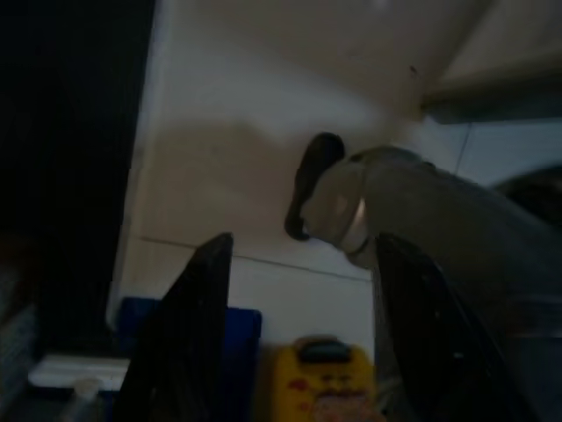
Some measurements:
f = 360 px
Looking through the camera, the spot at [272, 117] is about 59 centimetres away.
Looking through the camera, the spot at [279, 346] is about 70 centimetres away.
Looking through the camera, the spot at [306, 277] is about 67 centimetres away.
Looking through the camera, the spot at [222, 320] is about 10 centimetres away.
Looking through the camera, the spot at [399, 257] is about 9 centimetres away.
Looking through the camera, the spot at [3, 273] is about 52 centimetres away.
